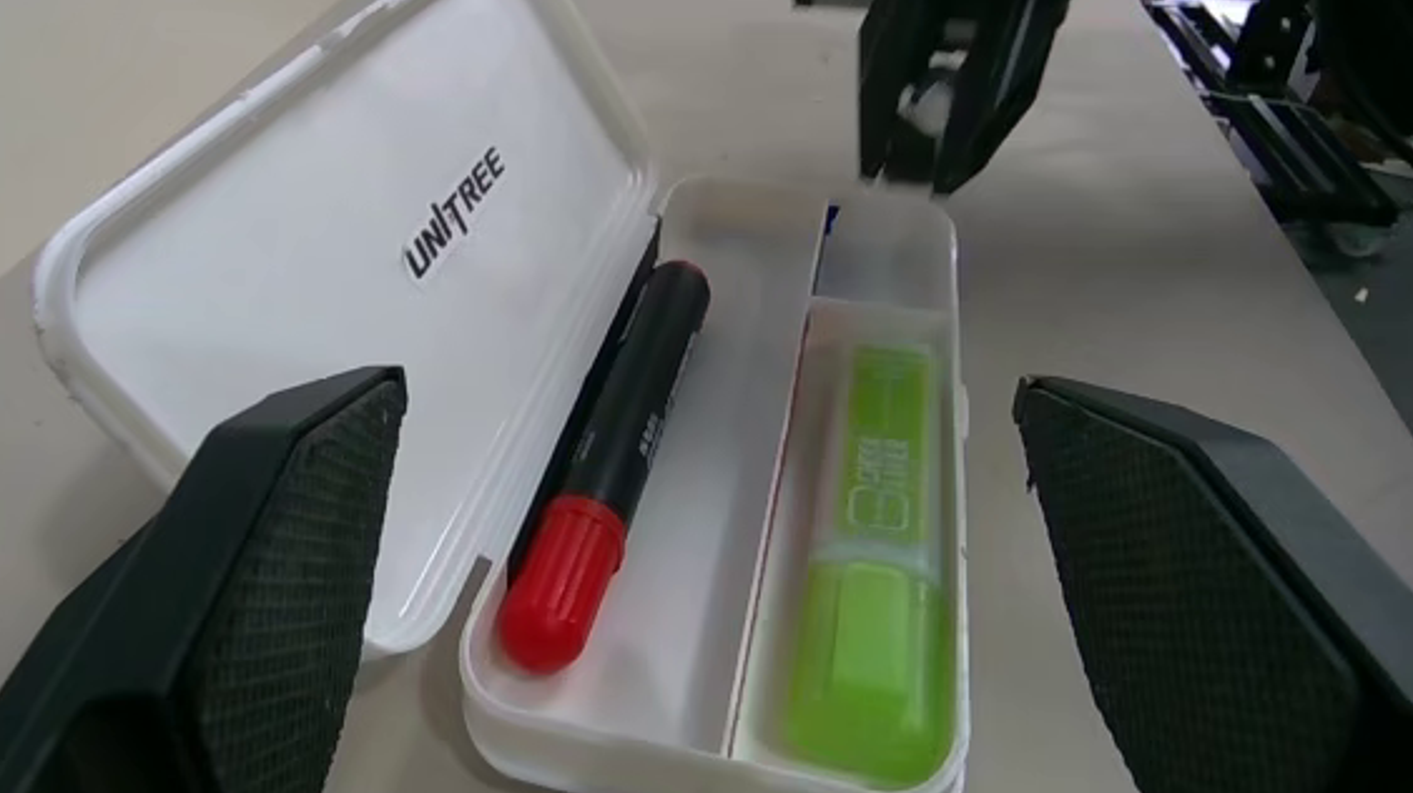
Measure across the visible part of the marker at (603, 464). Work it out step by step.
Real size ≈ 1.6 cm
Endpoints: (575, 452), (644, 483)
Size in pixels = sqrt((644 - 575)^2 + (483 - 452)^2) = 76 px
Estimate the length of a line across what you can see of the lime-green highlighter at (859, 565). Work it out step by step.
Real size ≈ 2.5 cm
Endpoints: (809, 565), (939, 565)
Size in pixels = 939 - 809 = 130 px
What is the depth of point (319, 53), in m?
0.189
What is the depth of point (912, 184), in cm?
25.1
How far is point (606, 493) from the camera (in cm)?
19.8
